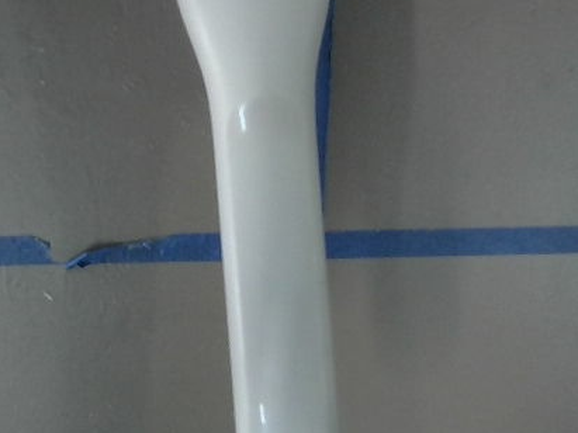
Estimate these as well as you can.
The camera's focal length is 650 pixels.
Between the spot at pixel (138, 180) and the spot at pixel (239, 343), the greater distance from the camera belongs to the spot at pixel (138, 180).
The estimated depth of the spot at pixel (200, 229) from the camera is 208 mm.
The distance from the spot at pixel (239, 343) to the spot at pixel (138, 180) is 78 mm.
